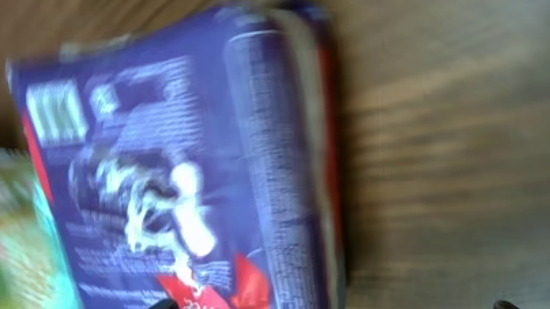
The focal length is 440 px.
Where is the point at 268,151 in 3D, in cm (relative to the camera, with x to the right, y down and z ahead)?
(-0.1, -0.1, 13.1)

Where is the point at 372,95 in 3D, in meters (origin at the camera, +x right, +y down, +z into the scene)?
(0.036, -0.022, 0.161)

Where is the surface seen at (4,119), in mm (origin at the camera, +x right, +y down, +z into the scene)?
(-183, -24, 328)

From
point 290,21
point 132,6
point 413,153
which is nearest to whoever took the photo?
point 290,21

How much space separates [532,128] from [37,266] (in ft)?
0.934

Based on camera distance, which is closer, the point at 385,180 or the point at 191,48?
the point at 191,48

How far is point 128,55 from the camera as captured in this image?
0.484 ft

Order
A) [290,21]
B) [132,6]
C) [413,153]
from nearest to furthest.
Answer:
[290,21], [413,153], [132,6]

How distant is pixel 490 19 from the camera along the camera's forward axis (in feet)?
0.429

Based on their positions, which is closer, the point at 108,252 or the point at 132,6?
the point at 108,252

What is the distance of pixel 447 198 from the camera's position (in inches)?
6.08

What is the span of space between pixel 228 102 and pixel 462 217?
0.301 ft

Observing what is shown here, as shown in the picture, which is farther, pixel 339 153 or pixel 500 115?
pixel 339 153

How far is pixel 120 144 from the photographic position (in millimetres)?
159

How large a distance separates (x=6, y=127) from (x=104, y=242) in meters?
0.196

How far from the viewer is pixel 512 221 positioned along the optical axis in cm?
14.2

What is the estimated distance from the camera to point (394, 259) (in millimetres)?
174

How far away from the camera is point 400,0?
0.479 ft

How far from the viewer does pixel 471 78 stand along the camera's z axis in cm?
13.9

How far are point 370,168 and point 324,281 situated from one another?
0.160ft

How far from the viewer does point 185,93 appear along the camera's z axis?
13.8 centimetres

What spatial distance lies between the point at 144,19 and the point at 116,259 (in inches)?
4.43

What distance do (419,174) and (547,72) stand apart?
55mm
